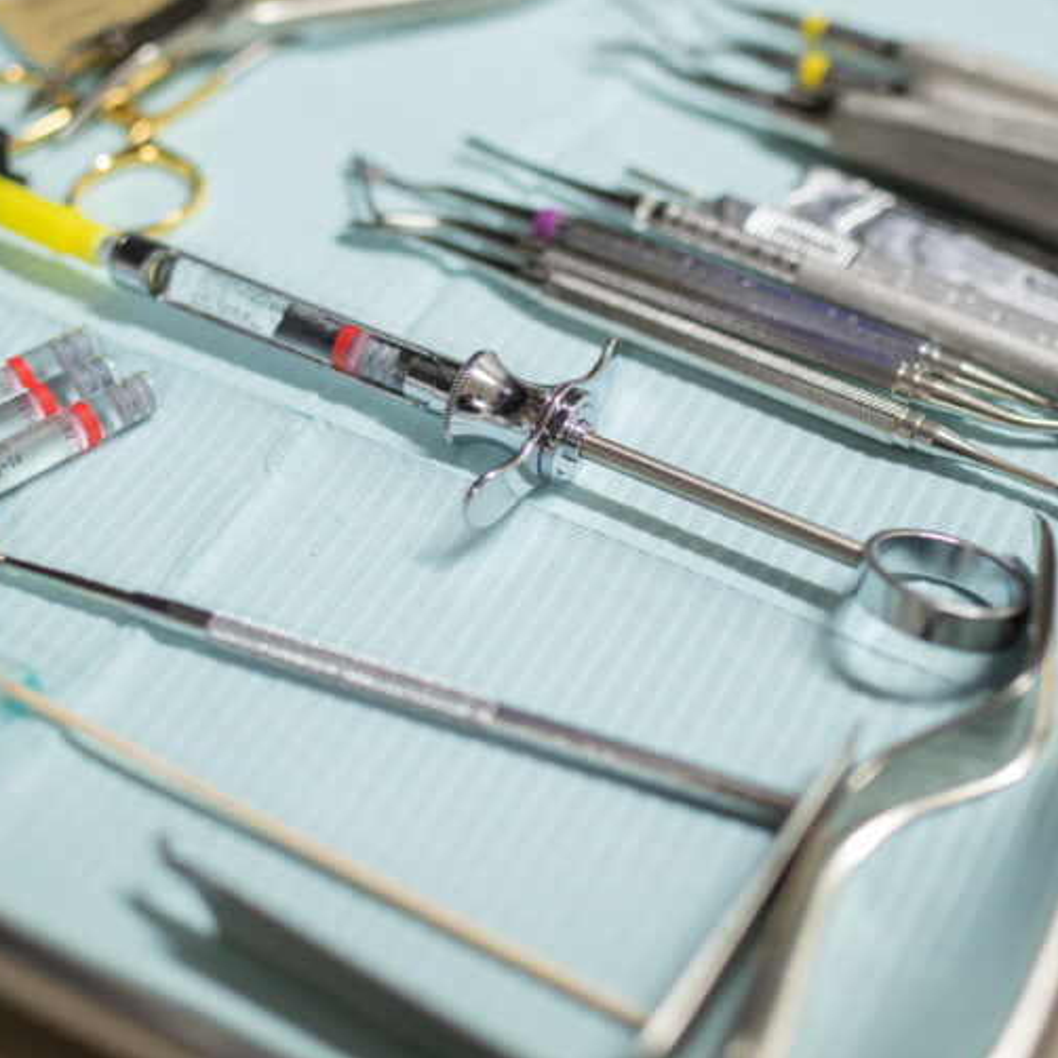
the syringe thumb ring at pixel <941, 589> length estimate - 28mm
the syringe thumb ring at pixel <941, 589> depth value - 401mm
